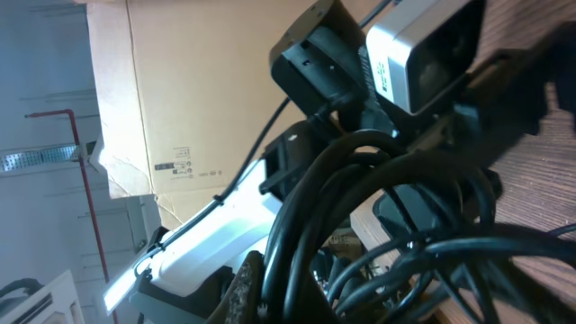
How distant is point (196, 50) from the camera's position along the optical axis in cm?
97.3

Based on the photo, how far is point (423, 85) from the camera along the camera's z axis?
5.04 inches

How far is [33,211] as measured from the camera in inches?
125.19

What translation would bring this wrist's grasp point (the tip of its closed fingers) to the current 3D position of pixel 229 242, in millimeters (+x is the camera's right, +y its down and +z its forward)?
(-55, 46, 195)

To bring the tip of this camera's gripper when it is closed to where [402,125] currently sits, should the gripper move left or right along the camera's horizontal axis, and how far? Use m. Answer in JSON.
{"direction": "right", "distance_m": 0.067}

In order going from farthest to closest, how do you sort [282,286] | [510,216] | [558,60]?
[510,216]
[558,60]
[282,286]

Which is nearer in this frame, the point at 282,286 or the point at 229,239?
the point at 282,286

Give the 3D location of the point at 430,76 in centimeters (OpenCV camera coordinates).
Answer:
(6.3, -3.6, 12.5)

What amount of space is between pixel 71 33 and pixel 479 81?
4.188 metres

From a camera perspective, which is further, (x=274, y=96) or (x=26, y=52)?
(x=26, y=52)

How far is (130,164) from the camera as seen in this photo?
101.9 cm

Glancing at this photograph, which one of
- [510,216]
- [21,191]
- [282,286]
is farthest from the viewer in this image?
[21,191]

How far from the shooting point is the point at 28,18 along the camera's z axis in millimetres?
3210

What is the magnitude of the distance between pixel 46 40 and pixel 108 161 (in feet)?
10.797

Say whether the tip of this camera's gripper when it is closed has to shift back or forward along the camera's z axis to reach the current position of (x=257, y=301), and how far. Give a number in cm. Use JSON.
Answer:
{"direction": "back", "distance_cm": 2.9}

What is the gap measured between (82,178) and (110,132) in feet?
9.043

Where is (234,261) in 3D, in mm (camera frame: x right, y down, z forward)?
(-56, 110, 318)

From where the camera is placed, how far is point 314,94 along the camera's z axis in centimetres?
21.5

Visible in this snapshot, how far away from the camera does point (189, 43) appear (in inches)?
38.23

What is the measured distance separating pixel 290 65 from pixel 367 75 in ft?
0.220

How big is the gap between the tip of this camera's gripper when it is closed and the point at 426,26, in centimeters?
10.2

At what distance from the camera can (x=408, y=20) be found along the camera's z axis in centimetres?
11.3

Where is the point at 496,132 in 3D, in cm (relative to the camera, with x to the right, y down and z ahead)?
(11.4, -1.5, 15.7)

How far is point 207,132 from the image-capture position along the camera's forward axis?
1001 millimetres

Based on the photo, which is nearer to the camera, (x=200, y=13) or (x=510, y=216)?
(x=510, y=216)

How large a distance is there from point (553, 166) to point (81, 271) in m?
4.069

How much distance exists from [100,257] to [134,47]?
10.138 feet
